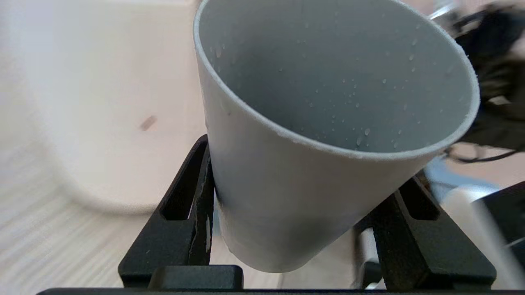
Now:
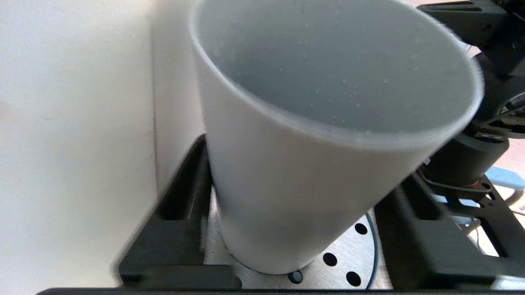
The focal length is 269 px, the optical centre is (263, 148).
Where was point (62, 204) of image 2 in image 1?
[161, 163]
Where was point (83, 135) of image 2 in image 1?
[172, 137]
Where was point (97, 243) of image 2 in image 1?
[168, 184]
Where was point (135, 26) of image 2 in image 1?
[190, 105]
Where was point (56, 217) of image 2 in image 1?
[157, 168]
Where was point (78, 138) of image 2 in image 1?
[170, 138]
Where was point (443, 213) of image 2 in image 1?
on the gripper
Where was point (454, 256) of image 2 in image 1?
on the gripper
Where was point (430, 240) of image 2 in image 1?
on the gripper
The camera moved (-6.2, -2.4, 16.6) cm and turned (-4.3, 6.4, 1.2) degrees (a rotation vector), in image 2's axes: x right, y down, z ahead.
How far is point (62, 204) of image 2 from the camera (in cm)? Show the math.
Same point in image 1: (161, 163)
Lens distortion: small
With the camera's turn undone = (161, 163) rotated by (4.3, -6.4, -1.2) degrees = (125, 146)
Parallax in x = 125 - 62 = 63 px
Pixels from centre = 125 - 263 = -138 px
Depth = (focal length * move right - pixels from centre * move ahead) / parallax = (269 * (-6.2) - (-138) * 16.6) / 63 = (-1667.8 - (-2290.8)) / 63 = 623 / 63 = 9.9 cm
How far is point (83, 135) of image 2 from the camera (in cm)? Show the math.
Same point in image 1: (172, 137)
Lens distortion: small
With the camera's turn undone = (172, 137) rotated by (4.3, -6.4, -1.2) degrees = (136, 118)
Parallax in x = 136 - 83 = 53 px
Pixels from centre = 136 - 263 = -127 px
Depth = (focal length * move right - pixels from centre * move ahead) / parallax = (269 * (-6.2) - (-127) * 16.6) / 53 = (-1667.8 - (-2108.2)) / 53 = 440.4 / 53 = 8.3 cm
